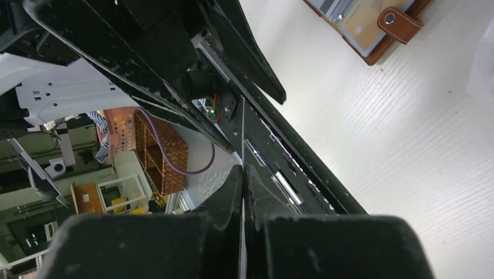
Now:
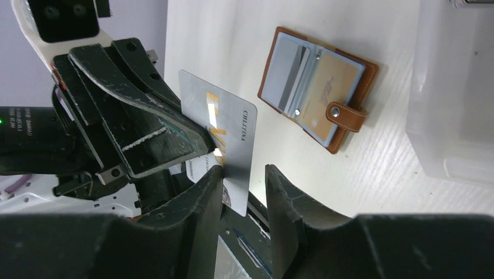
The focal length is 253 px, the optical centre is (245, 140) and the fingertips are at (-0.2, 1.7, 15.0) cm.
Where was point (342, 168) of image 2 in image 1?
[373, 82]
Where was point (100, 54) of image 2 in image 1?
out of view
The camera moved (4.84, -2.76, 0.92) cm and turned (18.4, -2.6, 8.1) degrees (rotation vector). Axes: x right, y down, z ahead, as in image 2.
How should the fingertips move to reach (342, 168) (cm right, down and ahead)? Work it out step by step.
Match in image 1: (373, 82)
Lens distortion: small
Corrected for the turn = (373, 82) rotated by (-18.4, 2.6, -8.1) degrees = (380, 146)
Parallax in x = 380 − 342 = 38 px
Pixels from centre = 380 − 245 = 135 px
Depth = (focal length × move right − pixels from centre × move ahead) ÷ parallax = (253 × 4.84 − 135 × 0.92) ÷ 38 = (1224.52 − 124.2) ÷ 38 = 1100.32 ÷ 38 = 29.0 cm
Right of the camera ≈ 11.2 cm
Down from the camera ≈ 3.3 cm
From the fingertips = (right, down, depth) − fingertips = (11.2, 3.3, 29.0) − (-0.2, 1.7, 15.0) = (11.4, 1.6, 14.0) cm
Between the fingers? no
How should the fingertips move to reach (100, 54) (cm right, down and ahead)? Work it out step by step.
Match in image 1: out of view, so can't triangulate
Depth ≈ 17.5 cm
Right of the camera ≈ -10.2 cm
Down from the camera ≈ -6.0 cm
From the fingertips = (right, down, depth) − fingertips = (-10.2, -6.0, 17.5) − (-0.2, 1.7, 15.0) = (-10.0, -7.7, 2.5) cm
Between the fingers? no
